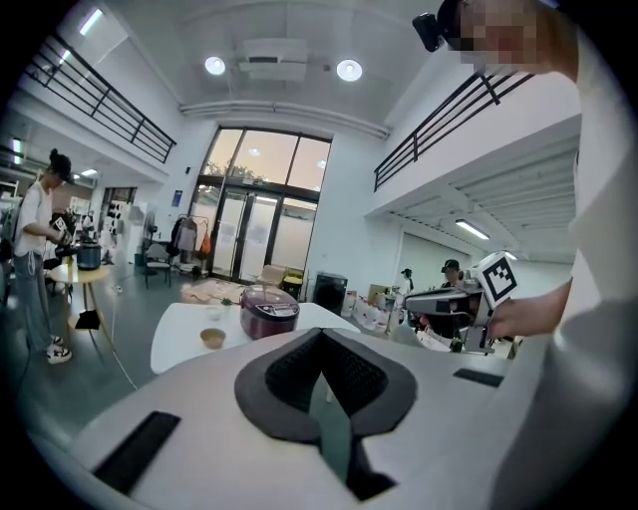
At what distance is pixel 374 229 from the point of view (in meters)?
3.663

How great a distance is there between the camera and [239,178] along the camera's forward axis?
343.8 cm

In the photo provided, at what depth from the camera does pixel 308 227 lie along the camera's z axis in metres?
3.778

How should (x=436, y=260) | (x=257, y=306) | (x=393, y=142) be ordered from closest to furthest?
(x=257, y=306), (x=393, y=142), (x=436, y=260)

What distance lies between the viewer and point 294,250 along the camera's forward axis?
12.276 feet

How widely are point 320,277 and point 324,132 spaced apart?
152.34 inches

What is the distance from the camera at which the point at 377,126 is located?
313.3 cm

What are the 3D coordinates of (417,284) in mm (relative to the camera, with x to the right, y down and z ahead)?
(2816, 896, 3907)

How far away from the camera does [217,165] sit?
3.424m

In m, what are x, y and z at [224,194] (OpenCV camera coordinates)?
(-2.555, -1.580, 3.462)

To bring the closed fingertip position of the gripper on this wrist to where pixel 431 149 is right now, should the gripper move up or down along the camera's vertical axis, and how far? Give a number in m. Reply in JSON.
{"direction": "up", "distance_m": 1.533}

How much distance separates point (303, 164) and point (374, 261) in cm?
318.1

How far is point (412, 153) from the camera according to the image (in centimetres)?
211.5

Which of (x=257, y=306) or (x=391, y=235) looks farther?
(x=391, y=235)

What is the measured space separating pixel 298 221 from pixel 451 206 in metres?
3.380

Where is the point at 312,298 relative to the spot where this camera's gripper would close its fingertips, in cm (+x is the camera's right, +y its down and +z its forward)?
(-16.8, 82.5, 276.9)

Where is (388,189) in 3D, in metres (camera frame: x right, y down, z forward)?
(1.356, -1.289, 2.735)

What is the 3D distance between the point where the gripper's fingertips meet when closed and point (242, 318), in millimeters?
707

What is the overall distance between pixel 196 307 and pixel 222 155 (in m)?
4.618

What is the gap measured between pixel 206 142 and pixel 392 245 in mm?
5968

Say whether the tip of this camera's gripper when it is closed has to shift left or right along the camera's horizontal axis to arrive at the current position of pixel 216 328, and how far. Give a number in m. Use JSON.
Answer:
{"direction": "left", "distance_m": 0.556}

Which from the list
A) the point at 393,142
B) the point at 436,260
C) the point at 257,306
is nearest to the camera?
the point at 257,306

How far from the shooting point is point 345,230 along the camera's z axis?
3.582 meters

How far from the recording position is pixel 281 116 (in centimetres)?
322.3

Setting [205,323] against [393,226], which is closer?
[205,323]

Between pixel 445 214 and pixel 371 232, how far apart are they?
1.772 meters

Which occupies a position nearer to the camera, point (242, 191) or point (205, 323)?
point (205, 323)
